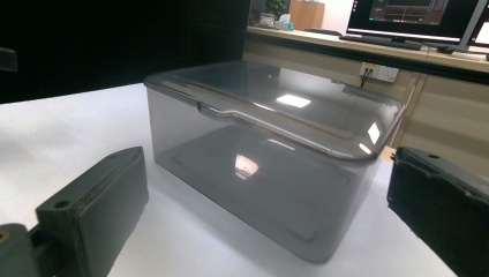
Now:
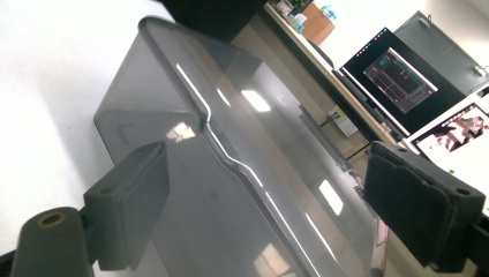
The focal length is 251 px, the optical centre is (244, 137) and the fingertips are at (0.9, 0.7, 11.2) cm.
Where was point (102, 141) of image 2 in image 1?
[167, 173]
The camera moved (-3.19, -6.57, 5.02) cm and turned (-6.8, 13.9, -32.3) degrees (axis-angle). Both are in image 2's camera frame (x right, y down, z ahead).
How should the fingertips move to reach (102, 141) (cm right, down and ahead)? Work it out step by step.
In image 1: (167, 173)
Lens distortion: small
With the camera's turn undone = (167, 173) rotated by (6.8, -13.9, 32.3) degrees = (97, 77)
Parallax in y = 77 − 141 = -64 px
Pixels from centre = 77 − 137 = -60 px
Depth = (focal length × move down − pixels from centre × move ahead) / parallax = (251 × (-6.57) − (-60) × 5.02) / (-64) = (-1649.07 − (-301.2)) / (-64) = -1347.87 / (-64) = 21.1 cm
Right of the camera = (x − centre x) × depth / focal length = (102 − 244) × 21.1 / 251 = -11.9 cm
Down from the camera = (y − centre y) × depth / focal length = (141 − 137) × 21.1 / 251 = 0.3 cm
Offset = (right, down, depth) − fingertips = (-11.9, 0.3, 21.1) − (0.9, 0.7, 11.2) = (-12.8, -0.4, 9.9) cm
Between the fingers? no
